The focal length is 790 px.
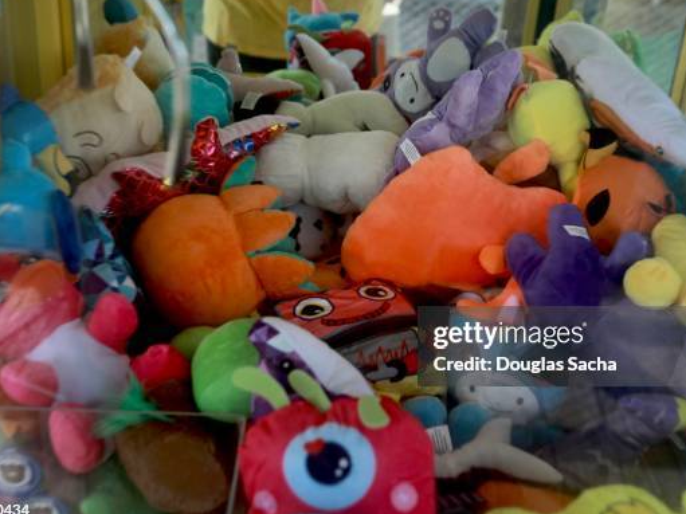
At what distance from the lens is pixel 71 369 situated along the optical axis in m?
0.73

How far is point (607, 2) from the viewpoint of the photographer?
157 cm

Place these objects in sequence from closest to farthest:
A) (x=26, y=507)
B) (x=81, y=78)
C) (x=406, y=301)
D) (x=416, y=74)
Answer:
1. (x=26, y=507)
2. (x=81, y=78)
3. (x=406, y=301)
4. (x=416, y=74)

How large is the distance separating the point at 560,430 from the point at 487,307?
0.15 metres

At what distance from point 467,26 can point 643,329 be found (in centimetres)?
52

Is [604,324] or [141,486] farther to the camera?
[604,324]

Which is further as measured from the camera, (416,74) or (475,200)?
(416,74)

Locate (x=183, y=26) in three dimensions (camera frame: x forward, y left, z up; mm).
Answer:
(1788, 362, 523)

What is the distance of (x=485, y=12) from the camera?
1105mm

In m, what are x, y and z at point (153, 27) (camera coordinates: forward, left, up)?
(1.13, 0.27, 0.33)

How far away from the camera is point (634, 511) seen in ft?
2.13

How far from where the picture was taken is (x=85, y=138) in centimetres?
92

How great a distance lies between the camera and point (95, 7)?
1.14 meters

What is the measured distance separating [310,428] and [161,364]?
0.66 feet

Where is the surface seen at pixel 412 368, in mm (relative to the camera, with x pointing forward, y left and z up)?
(838, -74, -118)

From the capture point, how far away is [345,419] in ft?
2.12

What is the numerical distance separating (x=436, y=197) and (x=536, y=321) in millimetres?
200

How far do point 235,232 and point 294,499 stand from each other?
15.1 inches

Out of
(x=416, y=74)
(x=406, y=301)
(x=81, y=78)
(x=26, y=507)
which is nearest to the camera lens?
(x=26, y=507)

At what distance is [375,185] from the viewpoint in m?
1.01

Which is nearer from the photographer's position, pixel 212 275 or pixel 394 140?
pixel 212 275

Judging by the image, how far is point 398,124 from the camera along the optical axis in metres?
1.17

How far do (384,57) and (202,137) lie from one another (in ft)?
2.63
